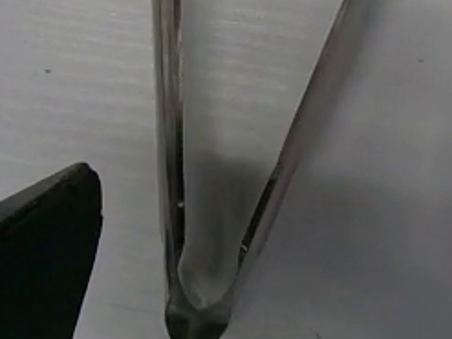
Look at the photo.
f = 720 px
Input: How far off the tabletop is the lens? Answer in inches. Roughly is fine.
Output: 8 inches
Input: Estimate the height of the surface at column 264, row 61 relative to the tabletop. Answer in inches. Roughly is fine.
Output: 0 inches
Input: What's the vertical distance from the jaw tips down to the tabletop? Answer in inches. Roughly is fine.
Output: 2 inches
